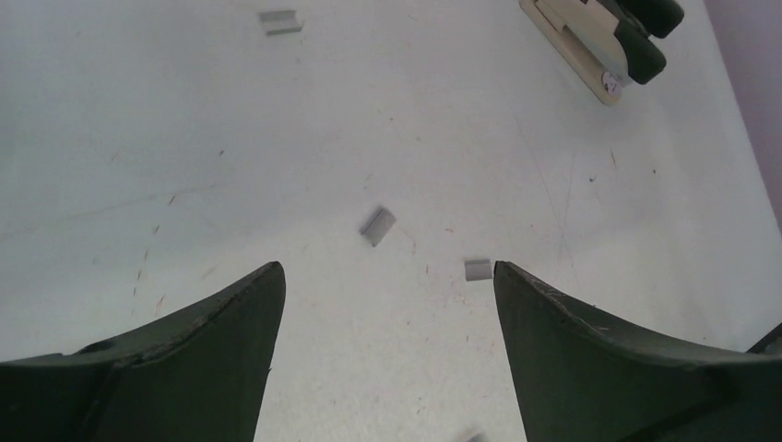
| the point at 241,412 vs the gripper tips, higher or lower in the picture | lower |
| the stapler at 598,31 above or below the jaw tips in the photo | above |
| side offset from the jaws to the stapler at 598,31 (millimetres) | right: 202 |
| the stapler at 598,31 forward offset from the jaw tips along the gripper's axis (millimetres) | 303 |
